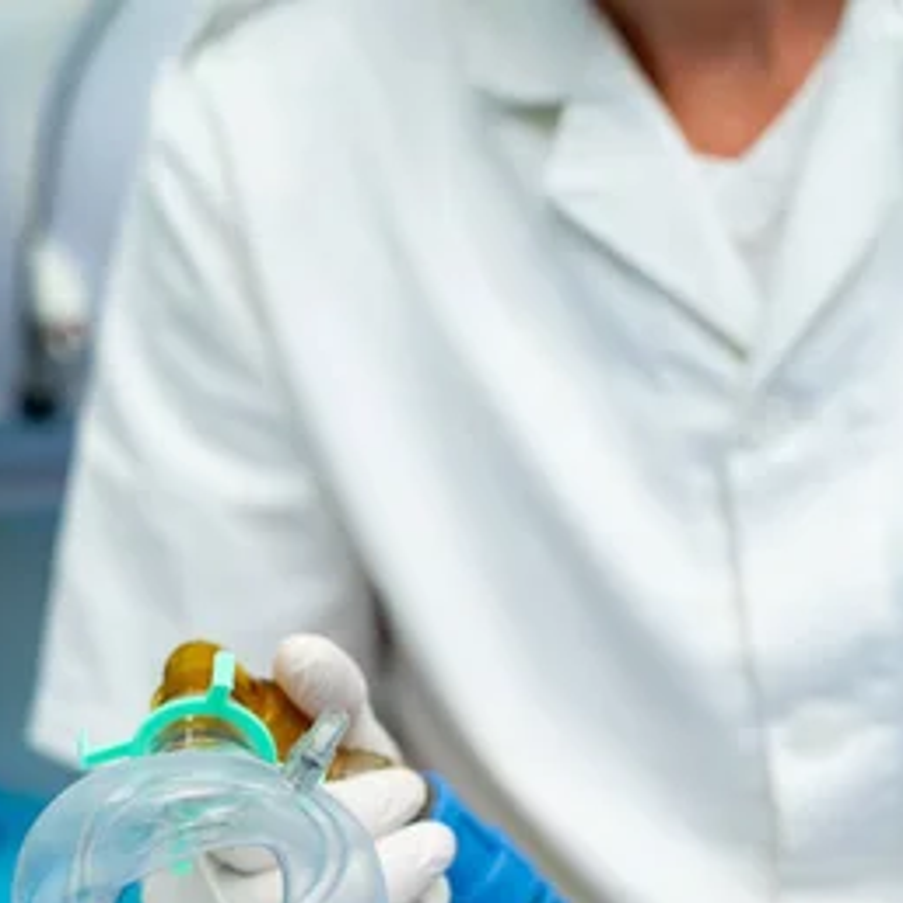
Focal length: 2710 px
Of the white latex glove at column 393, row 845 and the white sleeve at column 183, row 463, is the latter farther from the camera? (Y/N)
Y.
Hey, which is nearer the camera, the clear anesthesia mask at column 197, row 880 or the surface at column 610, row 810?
That would be the clear anesthesia mask at column 197, row 880.
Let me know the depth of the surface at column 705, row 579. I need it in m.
About 0.995 metres.
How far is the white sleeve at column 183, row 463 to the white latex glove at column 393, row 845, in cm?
They're about 29.8 centimetres apart.
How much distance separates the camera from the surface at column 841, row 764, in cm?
It's about 99.0 centimetres away.
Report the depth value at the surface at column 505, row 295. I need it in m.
It's about 1.014 metres away.
